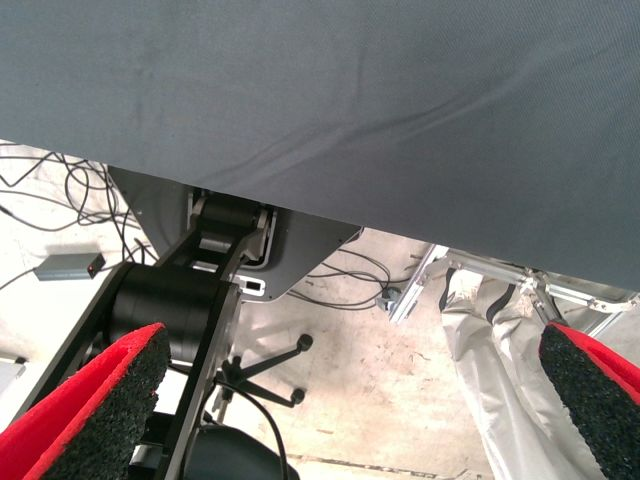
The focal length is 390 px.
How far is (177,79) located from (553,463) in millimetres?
1140

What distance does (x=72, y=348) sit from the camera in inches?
16.88

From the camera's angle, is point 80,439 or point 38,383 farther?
point 38,383

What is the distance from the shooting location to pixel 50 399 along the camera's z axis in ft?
0.221

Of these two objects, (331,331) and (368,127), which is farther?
(331,331)

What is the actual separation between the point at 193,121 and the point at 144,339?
0.168 m

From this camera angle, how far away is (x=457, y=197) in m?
0.244

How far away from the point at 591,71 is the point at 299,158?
0.162 metres

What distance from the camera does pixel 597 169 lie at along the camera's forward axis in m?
0.229

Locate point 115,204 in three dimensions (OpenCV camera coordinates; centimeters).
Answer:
(-69.0, -14.3, 127.7)

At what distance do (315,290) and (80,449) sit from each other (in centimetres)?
145.2

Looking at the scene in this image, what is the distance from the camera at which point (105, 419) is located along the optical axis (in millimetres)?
69

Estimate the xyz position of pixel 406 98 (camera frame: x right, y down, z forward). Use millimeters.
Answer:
(46, -81, 210)

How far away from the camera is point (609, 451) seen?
0.073 meters

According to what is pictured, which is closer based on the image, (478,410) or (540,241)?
(540,241)

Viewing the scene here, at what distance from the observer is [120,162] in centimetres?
23.6

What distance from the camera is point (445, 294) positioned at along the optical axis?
146.3 centimetres

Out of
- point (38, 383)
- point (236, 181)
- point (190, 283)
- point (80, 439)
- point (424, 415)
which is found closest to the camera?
point (80, 439)

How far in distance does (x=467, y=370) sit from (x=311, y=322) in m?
0.656

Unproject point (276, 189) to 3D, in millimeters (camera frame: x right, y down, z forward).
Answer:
(-29, -37, 245)

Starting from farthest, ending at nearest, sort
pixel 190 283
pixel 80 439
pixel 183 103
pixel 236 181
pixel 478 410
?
1. pixel 478 410
2. pixel 190 283
3. pixel 236 181
4. pixel 183 103
5. pixel 80 439

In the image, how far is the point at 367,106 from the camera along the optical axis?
21.4cm

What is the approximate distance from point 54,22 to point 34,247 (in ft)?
4.967
